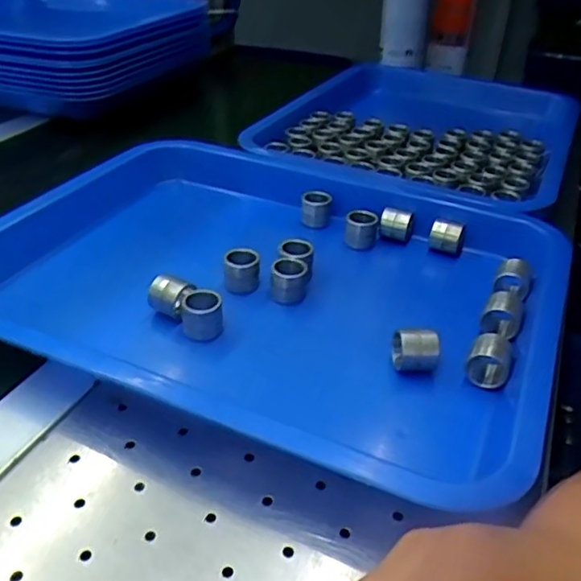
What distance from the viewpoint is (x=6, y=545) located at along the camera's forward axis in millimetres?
267

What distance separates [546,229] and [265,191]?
240 mm

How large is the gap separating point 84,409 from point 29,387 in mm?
42

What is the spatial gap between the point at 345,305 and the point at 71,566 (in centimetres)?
24.0

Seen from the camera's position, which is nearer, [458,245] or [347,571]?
[347,571]

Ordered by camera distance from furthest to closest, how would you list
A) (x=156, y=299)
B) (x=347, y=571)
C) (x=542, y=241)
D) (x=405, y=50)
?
(x=405, y=50) > (x=542, y=241) > (x=156, y=299) > (x=347, y=571)

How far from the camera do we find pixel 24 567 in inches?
10.22

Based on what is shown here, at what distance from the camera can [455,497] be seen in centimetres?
25.7

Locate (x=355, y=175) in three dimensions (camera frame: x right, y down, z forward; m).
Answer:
(0.057, -0.101, 0.530)

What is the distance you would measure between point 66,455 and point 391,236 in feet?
0.988

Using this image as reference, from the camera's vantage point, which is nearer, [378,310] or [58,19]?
[378,310]

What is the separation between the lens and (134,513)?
0.282 m

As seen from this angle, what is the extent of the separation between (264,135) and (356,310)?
0.271m

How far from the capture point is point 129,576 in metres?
0.258

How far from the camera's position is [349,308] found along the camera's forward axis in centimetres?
42.6

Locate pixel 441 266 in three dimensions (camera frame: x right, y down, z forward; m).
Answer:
(0.121, -0.019, 0.485)

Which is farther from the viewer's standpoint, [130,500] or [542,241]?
[542,241]

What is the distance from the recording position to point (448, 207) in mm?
490

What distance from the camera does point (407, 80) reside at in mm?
821

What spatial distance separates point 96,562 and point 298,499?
0.096 m

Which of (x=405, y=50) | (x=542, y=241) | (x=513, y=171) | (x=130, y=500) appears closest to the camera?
(x=130, y=500)

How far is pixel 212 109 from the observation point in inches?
39.93

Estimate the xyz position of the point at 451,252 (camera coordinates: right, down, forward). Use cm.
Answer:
(12.9, -3.1, 48.1)
